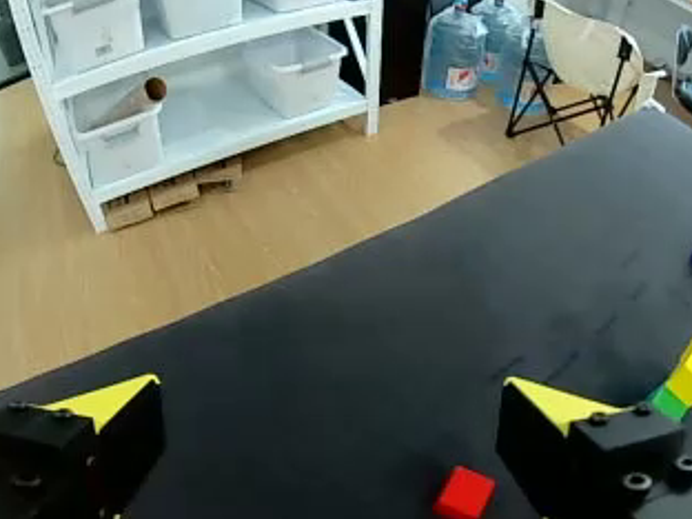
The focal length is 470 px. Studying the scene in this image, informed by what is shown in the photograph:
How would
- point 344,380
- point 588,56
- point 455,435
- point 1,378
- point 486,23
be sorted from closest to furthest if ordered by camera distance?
point 455,435, point 344,380, point 1,378, point 588,56, point 486,23

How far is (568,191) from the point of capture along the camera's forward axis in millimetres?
527

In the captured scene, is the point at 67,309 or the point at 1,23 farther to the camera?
the point at 1,23

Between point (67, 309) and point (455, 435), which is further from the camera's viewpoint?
point (67, 309)

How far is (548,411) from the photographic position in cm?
9.1

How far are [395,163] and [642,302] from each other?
1357 millimetres

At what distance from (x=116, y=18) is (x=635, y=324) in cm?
132.1

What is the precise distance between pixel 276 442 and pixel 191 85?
175.1 centimetres

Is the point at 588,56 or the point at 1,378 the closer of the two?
the point at 1,378

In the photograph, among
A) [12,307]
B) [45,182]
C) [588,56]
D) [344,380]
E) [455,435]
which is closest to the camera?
[455,435]

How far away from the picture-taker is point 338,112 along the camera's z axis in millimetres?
1687

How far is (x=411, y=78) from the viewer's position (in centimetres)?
194.9

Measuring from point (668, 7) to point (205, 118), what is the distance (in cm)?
280.7

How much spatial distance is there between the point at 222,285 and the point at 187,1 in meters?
0.834

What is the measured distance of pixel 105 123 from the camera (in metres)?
1.269

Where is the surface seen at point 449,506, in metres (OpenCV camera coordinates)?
(0.069, 0.165, 0.274)

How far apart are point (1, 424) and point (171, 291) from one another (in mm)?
1326

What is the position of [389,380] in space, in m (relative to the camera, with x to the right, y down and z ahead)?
(0.035, 0.098, 0.368)

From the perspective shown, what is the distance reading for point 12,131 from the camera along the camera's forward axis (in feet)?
6.091

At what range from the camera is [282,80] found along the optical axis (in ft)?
4.933

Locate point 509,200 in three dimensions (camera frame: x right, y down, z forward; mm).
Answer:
(188, -65, 512)

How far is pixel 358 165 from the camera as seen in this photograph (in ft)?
5.556

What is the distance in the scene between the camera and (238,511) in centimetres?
29.3
